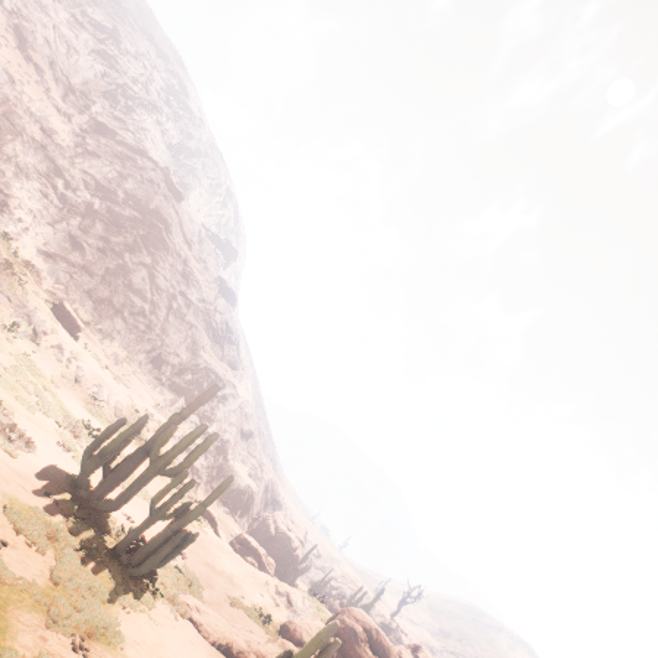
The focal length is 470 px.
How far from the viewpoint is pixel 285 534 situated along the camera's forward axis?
4303 centimetres

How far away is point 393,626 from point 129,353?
43722 mm

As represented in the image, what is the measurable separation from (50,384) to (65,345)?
461 cm

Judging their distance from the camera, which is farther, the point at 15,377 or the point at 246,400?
the point at 246,400

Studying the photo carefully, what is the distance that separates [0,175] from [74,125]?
21008 mm

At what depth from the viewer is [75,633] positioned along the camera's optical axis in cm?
845

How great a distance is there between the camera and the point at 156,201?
188ft

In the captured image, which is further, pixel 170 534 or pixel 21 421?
pixel 21 421

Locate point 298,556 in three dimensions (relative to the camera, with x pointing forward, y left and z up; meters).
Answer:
(42.16, 2.90, -21.55)

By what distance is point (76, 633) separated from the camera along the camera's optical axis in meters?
8.54

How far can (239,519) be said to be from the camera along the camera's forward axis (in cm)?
4526

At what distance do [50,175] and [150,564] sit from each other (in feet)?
142

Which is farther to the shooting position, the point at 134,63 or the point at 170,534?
the point at 134,63

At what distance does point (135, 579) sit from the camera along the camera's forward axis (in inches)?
505

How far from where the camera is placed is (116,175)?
180ft

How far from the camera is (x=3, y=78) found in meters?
45.1

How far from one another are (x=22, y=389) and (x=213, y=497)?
35.7ft

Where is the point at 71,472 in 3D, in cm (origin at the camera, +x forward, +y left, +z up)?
(1643, 896, -510)

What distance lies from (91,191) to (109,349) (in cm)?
1862

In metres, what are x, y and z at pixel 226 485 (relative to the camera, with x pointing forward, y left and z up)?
(14.13, 3.14, -4.88)

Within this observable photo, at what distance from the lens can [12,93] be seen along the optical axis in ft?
149

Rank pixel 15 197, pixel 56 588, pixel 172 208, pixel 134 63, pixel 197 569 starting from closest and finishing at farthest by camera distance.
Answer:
pixel 56 588 → pixel 197 569 → pixel 15 197 → pixel 172 208 → pixel 134 63

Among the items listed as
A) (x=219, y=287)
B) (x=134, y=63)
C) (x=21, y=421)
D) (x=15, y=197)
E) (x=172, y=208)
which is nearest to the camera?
(x=21, y=421)
